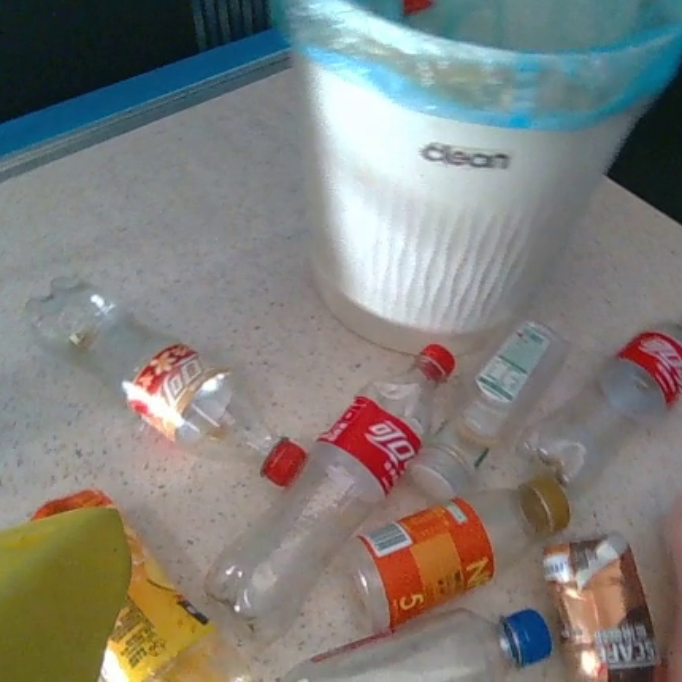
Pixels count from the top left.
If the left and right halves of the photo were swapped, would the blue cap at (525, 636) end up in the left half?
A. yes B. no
A
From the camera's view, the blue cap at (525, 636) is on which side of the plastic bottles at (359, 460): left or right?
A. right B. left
A
